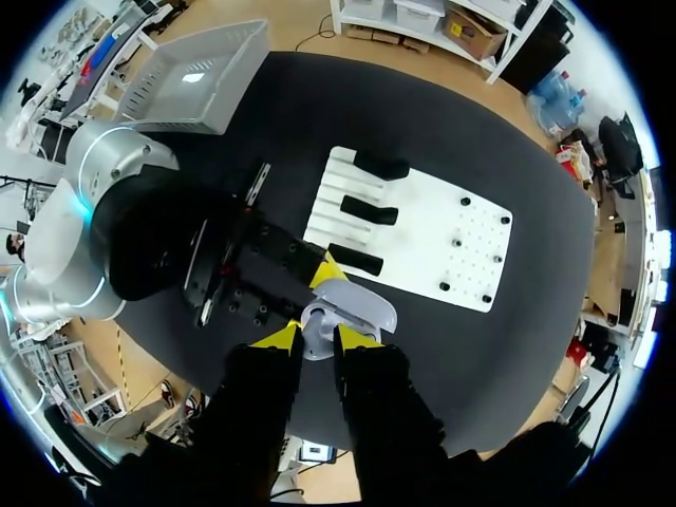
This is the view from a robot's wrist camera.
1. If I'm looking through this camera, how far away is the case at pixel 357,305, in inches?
about 4.4 in
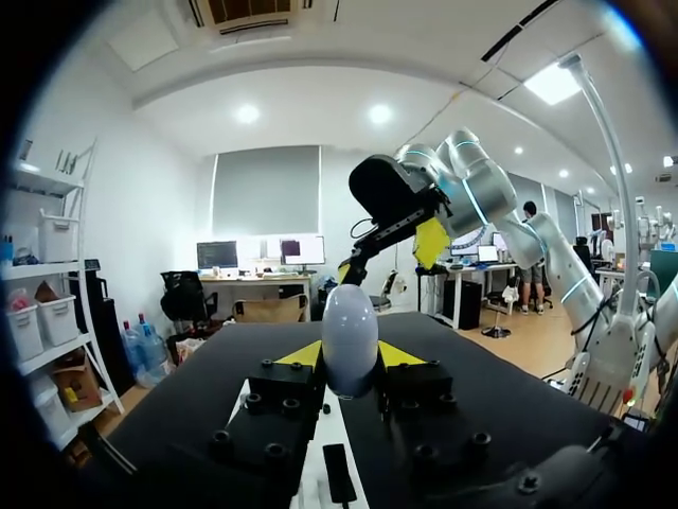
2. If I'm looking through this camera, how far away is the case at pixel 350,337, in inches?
about 3.5 in
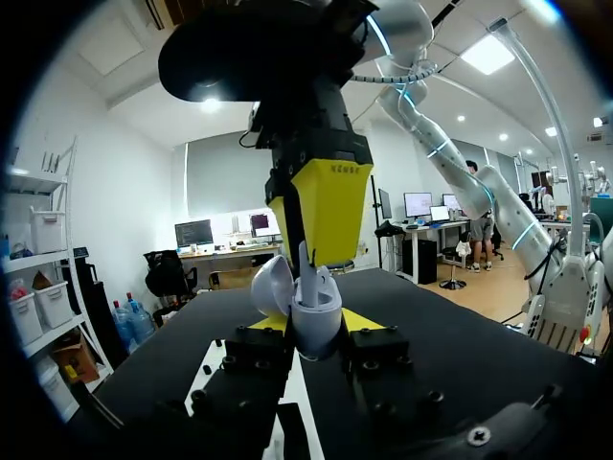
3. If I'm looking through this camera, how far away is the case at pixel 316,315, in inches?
about 3.2 in
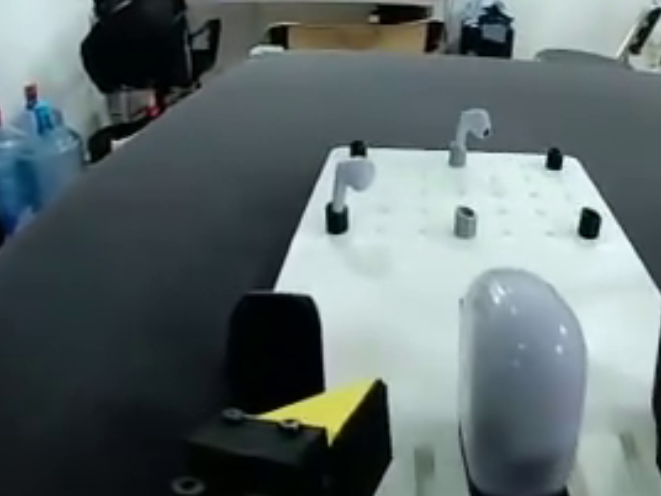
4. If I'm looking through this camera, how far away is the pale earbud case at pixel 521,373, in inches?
about 3.6 in
